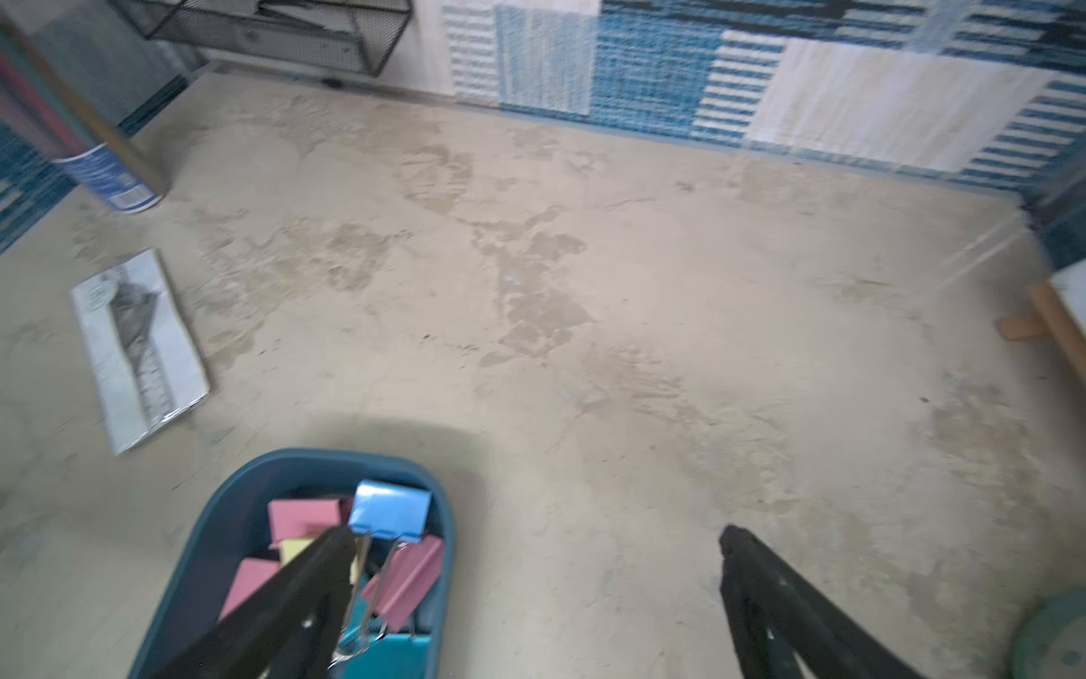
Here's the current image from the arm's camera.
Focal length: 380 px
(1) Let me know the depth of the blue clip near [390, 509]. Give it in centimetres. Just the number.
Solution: 27.3
